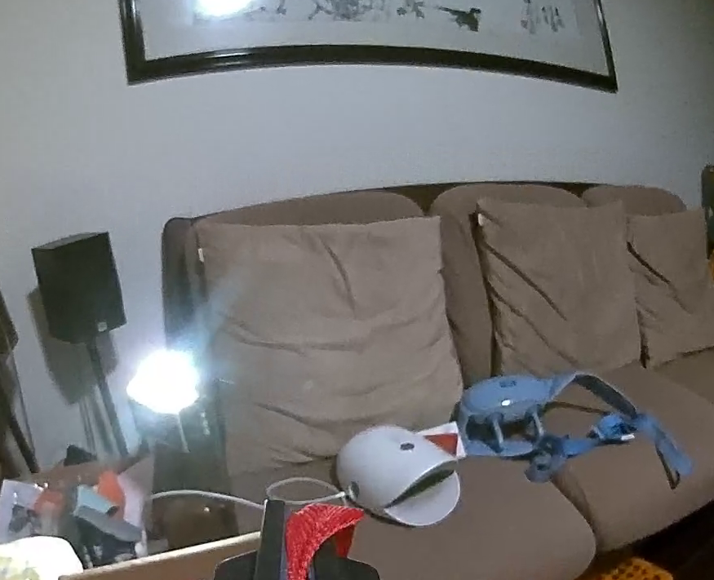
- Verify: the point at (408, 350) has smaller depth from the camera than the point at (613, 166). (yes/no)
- Yes.
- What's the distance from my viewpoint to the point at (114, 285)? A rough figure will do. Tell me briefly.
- Roughly 3 feet.
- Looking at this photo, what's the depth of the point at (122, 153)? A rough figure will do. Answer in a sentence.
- The depth is 4 feet.
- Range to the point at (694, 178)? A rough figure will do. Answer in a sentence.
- Its depth is about 7 feet.
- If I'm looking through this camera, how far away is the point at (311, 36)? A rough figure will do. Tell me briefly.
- Approximately 4 feet.
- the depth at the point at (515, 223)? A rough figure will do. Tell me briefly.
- Roughly 4 feet.
